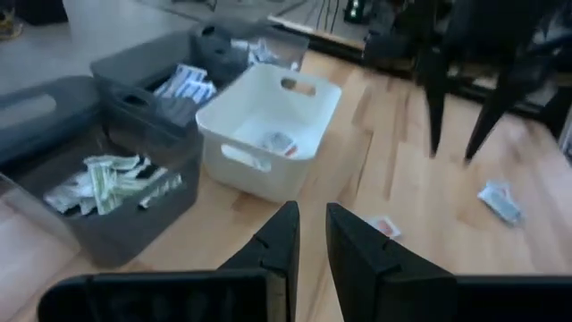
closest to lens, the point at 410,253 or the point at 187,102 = the point at 410,253
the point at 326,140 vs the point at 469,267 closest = the point at 469,267
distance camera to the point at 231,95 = 36.0 cm
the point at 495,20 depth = 20.2 cm
